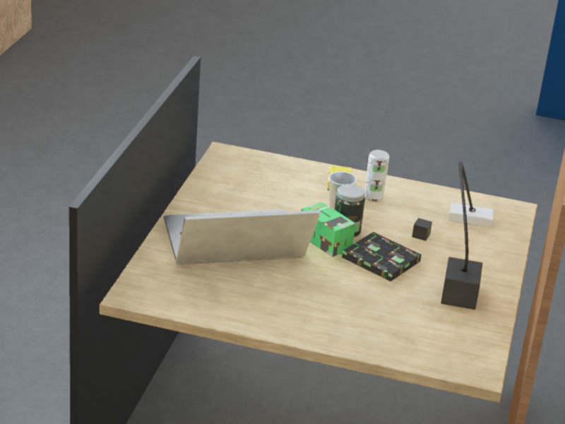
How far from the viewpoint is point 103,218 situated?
3.07m

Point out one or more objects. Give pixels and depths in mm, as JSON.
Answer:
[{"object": "box", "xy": [331, 230], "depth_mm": 3225}, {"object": "block", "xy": [421, 229], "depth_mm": 3346}]

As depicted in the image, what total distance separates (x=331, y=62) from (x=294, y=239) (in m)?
2.79

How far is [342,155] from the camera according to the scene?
508.5cm

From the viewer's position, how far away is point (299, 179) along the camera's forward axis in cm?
358.4

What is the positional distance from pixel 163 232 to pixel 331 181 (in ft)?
1.49

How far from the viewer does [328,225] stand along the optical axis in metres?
3.24

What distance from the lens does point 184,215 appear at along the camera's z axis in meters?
3.35

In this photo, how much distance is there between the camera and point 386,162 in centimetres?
345.6

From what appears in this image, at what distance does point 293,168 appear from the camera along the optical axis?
143.17 inches

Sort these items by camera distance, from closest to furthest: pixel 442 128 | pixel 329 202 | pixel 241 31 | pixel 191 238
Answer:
pixel 191 238
pixel 329 202
pixel 442 128
pixel 241 31

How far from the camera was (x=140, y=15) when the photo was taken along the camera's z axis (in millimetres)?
6133

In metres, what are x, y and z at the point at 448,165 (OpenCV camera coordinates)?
(0.646, -0.180, 5.083)

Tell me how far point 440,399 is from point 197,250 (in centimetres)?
106.3

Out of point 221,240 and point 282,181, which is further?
point 282,181

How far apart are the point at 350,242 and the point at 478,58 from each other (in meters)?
2.94

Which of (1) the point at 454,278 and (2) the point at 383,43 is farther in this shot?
(2) the point at 383,43

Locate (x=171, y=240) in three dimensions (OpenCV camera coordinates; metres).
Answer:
(-0.274, 0.071, 3.241)
